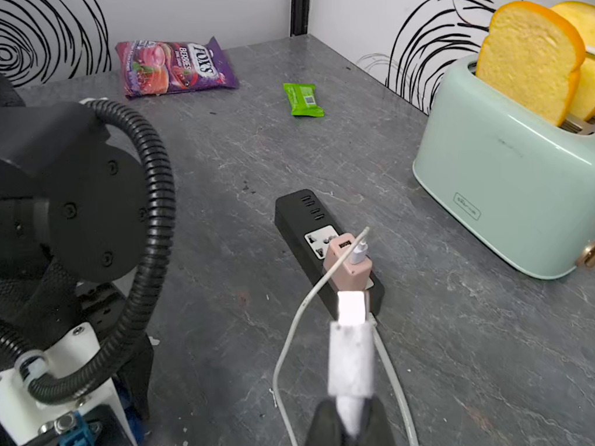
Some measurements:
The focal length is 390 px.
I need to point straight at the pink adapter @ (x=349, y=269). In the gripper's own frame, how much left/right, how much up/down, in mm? left: 2 millimeters, down: 114 millimeters
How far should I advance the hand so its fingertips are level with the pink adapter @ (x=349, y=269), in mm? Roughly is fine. about 210 millimeters
